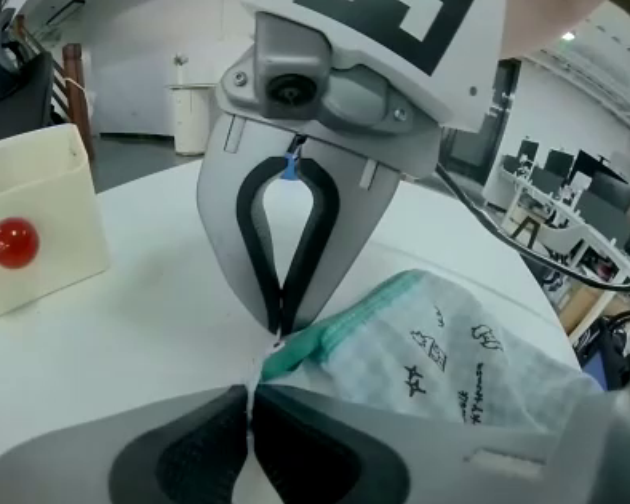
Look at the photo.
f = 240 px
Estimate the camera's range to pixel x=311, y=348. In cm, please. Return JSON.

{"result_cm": 11.8}

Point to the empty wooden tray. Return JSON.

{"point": null}

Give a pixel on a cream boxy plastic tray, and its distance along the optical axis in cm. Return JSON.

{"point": [58, 192], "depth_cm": 8.9}

